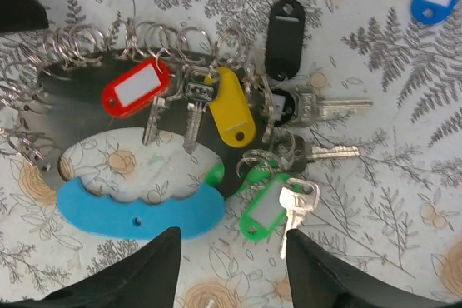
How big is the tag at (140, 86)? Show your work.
True span ≈ 4.8 cm
Opposite edges: (105, 110), (167, 68)
Apparent span = √((167 - 105)² + (110 - 68)²) = 75 px
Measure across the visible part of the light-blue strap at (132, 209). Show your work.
True span ≈ 11.5 cm
Opposite edges: (57, 206), (224, 213)
Apparent span = √((224 - 57)² + (213 - 206)²) = 167 px
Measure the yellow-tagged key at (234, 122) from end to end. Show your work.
True span ≈ 4.1 cm
Opposite edges: (219, 81), (243, 145)
Apparent span = √((243 - 219)² + (145 - 81)²) = 68 px
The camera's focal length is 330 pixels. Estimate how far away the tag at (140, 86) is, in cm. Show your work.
Distance from the camera = focal length · true span / apparent span = 330 · 4.8 / 75 = 21.1 cm
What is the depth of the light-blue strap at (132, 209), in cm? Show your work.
Distance from the camera = focal length · true span / apparent span = 330 · 11.5 / 167 = 22.7 cm
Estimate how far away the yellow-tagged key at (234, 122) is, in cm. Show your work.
Distance from the camera = focal length · true span / apparent span = 330 · 4.1 / 68 = 19.9 cm
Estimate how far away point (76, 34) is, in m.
0.210
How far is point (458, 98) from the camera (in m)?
0.191
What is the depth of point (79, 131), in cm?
21.8
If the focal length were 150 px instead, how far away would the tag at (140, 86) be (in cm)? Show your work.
Distance from the camera = focal length · true span / apparent span = 150 · 4.8 / 75 = 9.6 cm
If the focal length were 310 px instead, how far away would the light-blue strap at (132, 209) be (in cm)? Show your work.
Distance from the camera = focal length · true span / apparent span = 310 · 11.5 / 167 = 21.3 cm
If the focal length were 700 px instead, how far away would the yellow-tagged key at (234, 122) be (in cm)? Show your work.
Distance from the camera = focal length · true span / apparent span = 700 · 4.1 / 68 = 42.2 cm
